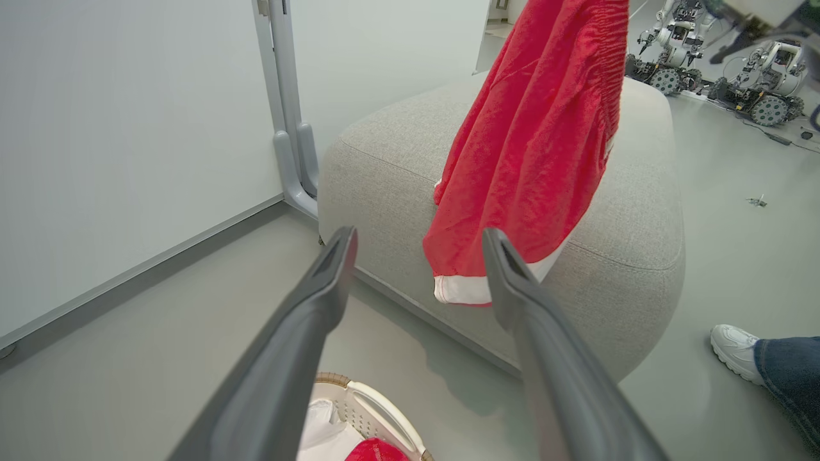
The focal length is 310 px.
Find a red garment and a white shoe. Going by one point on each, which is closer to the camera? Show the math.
Red garment: at (525, 165), depth ≈ 22.8 cm
White shoe: at (733, 341), depth ≈ 60.2 cm
Compare the depths: 22.8 < 60.2
Closer to the camera: red garment
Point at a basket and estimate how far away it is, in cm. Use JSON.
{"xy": [368, 412], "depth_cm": 36.9}
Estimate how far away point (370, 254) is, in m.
0.524
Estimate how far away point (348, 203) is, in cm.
50.3
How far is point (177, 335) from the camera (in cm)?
54.2
